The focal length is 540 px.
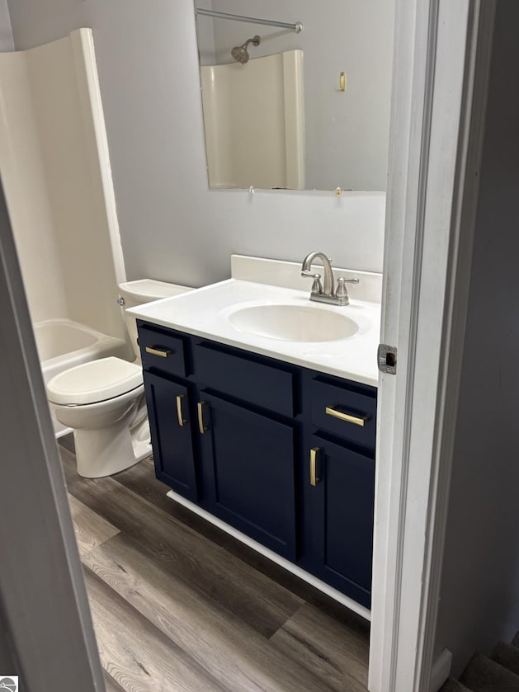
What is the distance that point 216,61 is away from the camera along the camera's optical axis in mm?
2078

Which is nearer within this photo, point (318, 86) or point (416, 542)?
point (416, 542)

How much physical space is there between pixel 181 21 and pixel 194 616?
2.16 m

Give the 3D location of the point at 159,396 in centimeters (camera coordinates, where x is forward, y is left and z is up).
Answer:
(205, 38, -19)

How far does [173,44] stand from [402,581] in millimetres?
2097

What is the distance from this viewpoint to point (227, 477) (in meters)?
1.90

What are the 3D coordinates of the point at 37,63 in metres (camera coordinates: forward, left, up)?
(2.79, 1.15, 1.46)

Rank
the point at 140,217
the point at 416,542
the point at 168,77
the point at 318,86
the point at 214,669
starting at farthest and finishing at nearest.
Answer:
the point at 140,217 → the point at 168,77 → the point at 318,86 → the point at 214,669 → the point at 416,542

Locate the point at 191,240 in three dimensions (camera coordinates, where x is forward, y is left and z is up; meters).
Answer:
(2.46, 0.31, 0.48)

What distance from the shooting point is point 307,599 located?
5.79 ft

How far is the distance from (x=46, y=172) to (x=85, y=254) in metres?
0.52

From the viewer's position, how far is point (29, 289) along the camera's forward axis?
3241 mm

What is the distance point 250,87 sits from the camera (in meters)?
2.01

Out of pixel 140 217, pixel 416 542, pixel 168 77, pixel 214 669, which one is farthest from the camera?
pixel 140 217

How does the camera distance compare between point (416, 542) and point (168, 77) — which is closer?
point (416, 542)

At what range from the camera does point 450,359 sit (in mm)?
1018

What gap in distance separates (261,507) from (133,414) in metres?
0.95

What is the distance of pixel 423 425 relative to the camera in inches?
42.2

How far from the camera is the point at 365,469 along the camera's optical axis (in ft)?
4.71

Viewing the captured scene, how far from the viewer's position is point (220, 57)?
81.3 inches

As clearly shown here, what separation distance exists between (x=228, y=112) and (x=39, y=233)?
160cm

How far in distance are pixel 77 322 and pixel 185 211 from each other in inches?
50.2

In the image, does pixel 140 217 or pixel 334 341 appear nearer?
pixel 334 341
